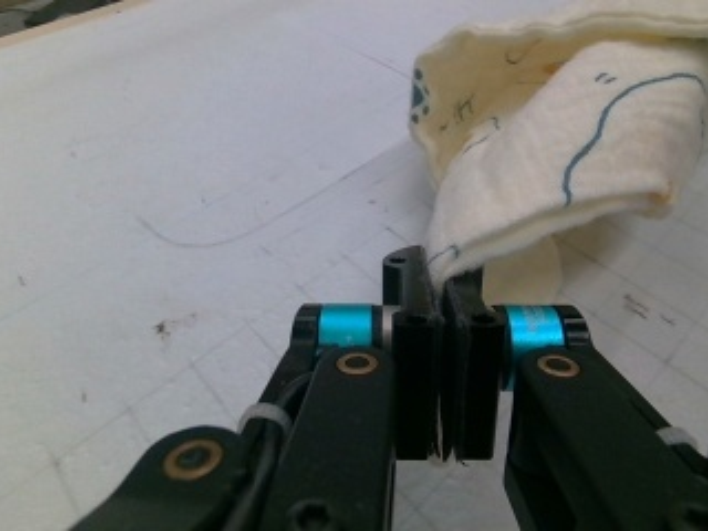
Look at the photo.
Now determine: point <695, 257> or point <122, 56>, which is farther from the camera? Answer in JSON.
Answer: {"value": "point <122, 56>"}
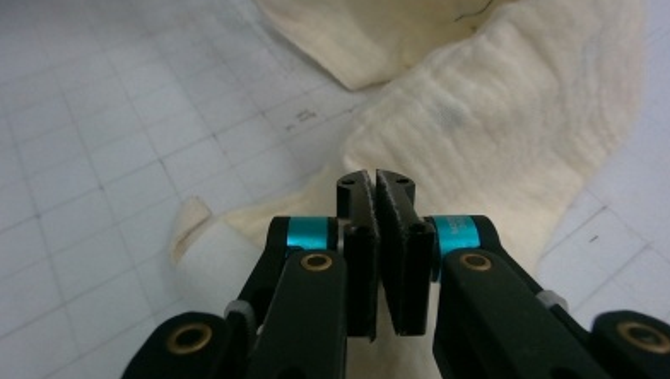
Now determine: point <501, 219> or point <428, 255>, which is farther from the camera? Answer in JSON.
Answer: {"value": "point <501, 219>"}
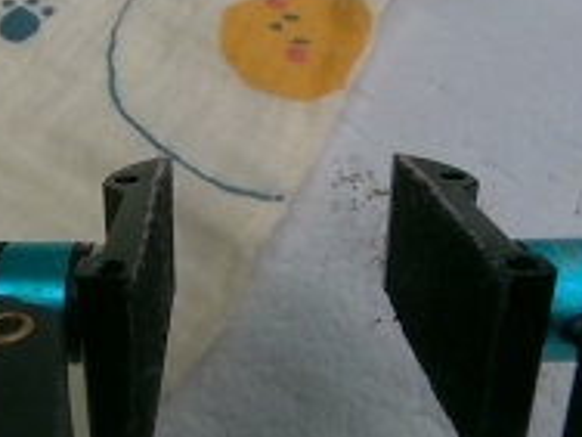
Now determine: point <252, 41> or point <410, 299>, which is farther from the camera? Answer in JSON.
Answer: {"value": "point <252, 41>"}
